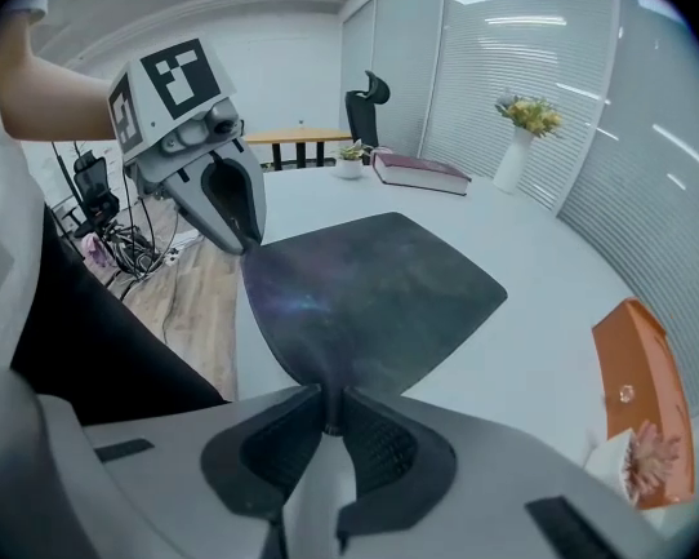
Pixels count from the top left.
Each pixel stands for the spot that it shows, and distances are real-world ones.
The distance separating point [501, 181] and point [320, 196] is roughly 0.695 m.
The real-world distance between point [370, 253] and point [448, 145] is approximately 1.442 m.
The distance between the lens and point [501, 181] is 0.588 m.
Looking through the camera, point [448, 145] is about 1.139 m away.
Weighing point [489, 316] against point [455, 356] for camera distance, the nearer is point [455, 356].
The camera sees point [370, 253] at a depth of 0.228 m.
A string stretched from point [489, 316] to point [455, 356] would measure 0.070 m.
